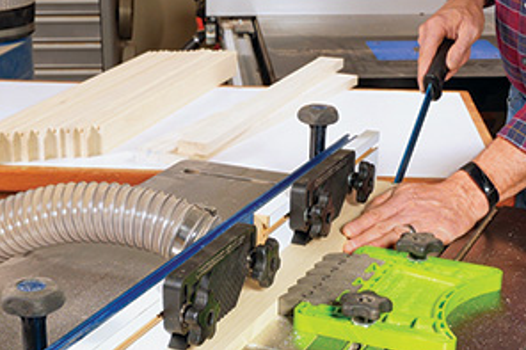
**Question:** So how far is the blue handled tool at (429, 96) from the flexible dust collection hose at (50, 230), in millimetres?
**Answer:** About 674 mm

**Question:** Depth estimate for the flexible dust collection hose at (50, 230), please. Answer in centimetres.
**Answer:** About 183.0 cm

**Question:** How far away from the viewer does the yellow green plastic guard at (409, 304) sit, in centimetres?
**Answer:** About 176.3 cm

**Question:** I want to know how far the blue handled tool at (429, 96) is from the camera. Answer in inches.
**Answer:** About 87.7 in

